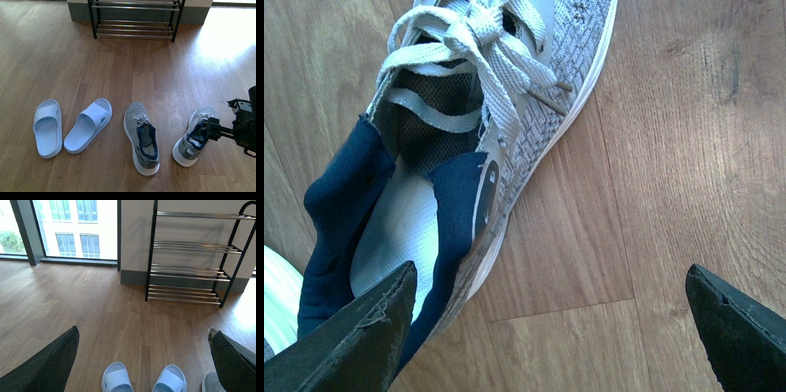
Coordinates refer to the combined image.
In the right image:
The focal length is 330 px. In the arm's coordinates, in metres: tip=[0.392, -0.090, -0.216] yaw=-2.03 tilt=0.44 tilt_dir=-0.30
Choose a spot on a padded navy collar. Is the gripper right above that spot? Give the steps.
Padded navy collar: at (346, 196)
Where the gripper would land: (549, 219)
Offset right in the image ≈ -0.069 m
Offset up in the image ≈ 0.022 m
Image right, in the arm's axes = (cos(yaw), sin(yaw)) = (cos(-2.03), sin(-2.03)) = (-0.443, -0.896)
Image up, in the arm's axes = (-sin(yaw), cos(yaw)) = (0.896, -0.443)
Move = offset right × image right + offset up × image up = -0.069 × (-0.443, -0.896) + 0.022 × (0.896, -0.443) = (0.050, 0.052) m
New position = tip + move = (0.392, -0.090) + (0.050, 0.052) = (0.442, -0.038) m
Distance to move = √(0.050² + 0.052²) = 0.072 m
Lined up (within 0.02 m)? 0.072 ≥ 0.02, so no
